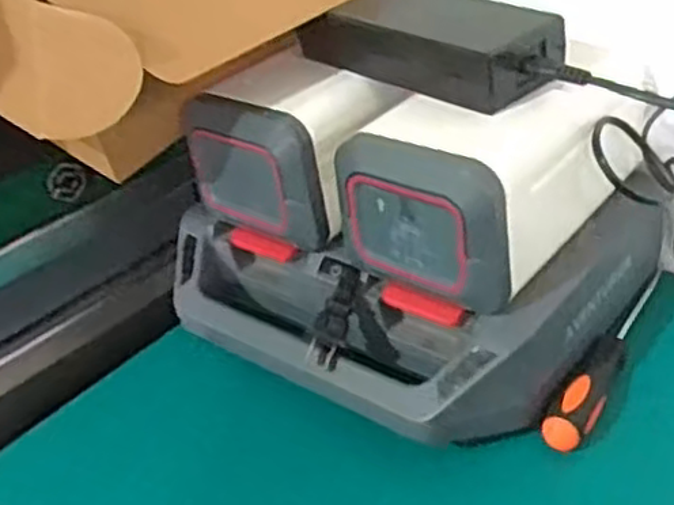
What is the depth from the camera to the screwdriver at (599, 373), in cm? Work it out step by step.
Edges: (660, 272), (545, 445)
Physical size across the line of sight ≈ 13.1 cm
Size in the image = √((660 − 545)² + (445 − 272)²) = 208 px
Focal length ≈ 850 px
Distance from the camera = focal length × physical size / size in the image = 850 × 13.1 / 208 = 53.5 cm
